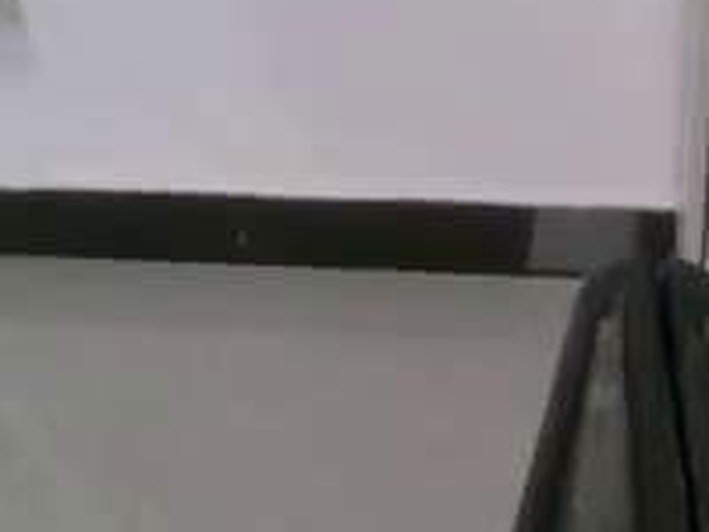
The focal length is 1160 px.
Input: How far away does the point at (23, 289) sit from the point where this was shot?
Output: 98.7 centimetres
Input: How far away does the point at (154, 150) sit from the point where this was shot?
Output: 93.6 centimetres
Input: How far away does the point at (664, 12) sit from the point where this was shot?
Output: 77.6 centimetres
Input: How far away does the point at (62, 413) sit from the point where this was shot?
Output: 87.0 centimetres
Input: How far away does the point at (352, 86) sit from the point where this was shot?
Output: 86.7 centimetres
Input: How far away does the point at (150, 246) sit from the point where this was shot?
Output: 98.4 centimetres
